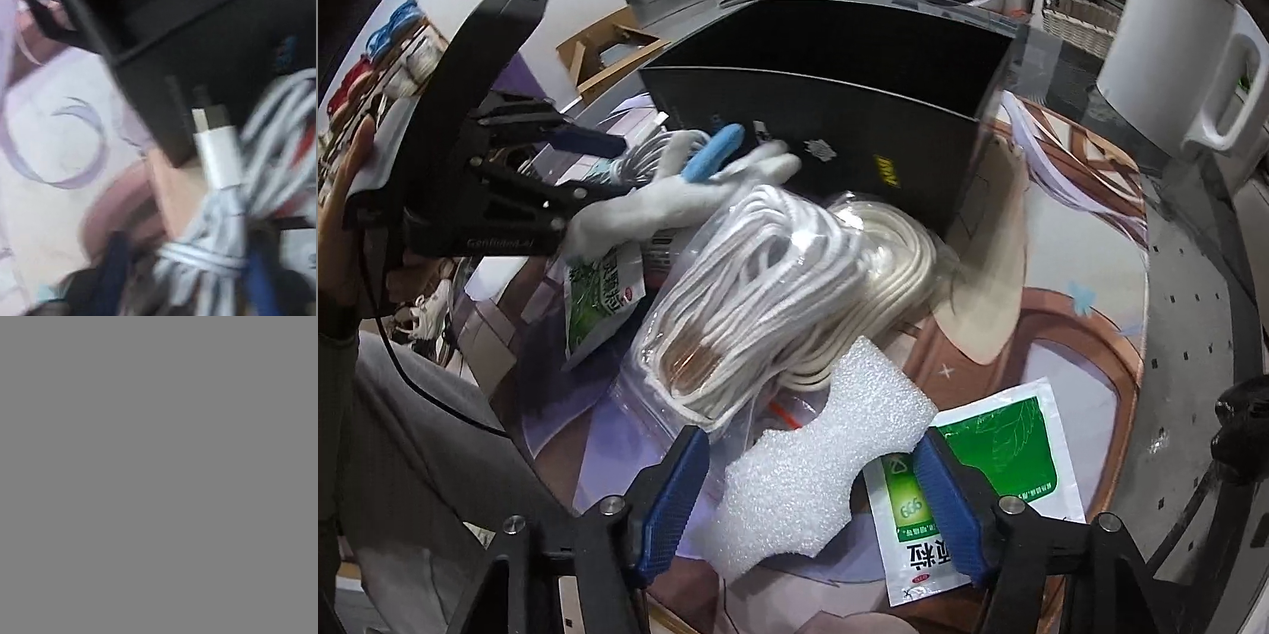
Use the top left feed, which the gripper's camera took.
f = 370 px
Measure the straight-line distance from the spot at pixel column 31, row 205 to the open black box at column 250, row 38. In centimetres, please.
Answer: 11.6 centimetres
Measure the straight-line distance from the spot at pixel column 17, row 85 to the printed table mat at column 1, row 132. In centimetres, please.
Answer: 2.7 centimetres
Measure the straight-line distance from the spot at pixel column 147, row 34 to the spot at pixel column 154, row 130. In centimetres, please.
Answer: 7.8 centimetres
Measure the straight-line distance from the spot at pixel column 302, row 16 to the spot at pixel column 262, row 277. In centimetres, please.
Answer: 7.6 centimetres
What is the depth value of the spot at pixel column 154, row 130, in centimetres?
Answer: 10.8 centimetres
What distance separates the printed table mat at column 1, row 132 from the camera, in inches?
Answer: 6.8 inches
